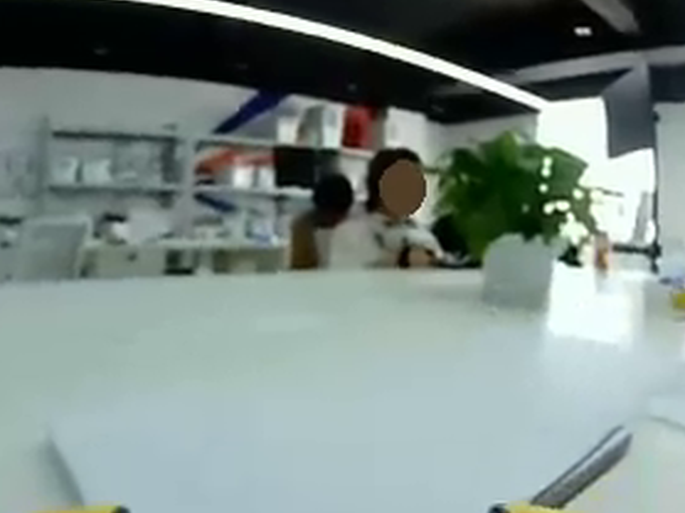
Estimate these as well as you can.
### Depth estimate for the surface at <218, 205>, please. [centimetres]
550.8

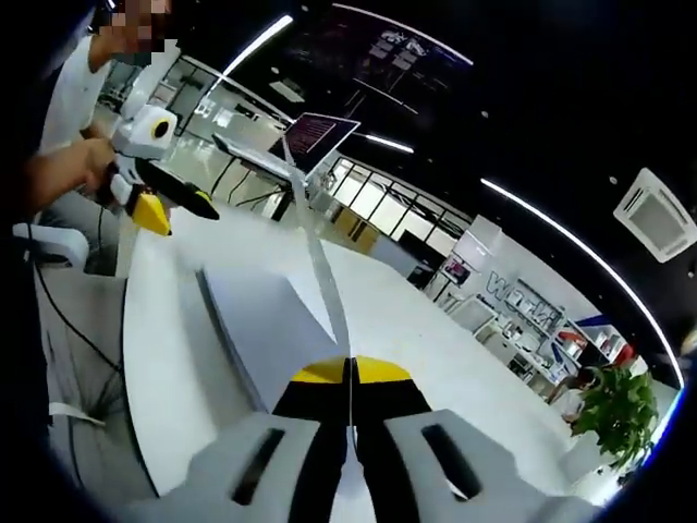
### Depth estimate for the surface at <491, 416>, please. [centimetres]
33.0

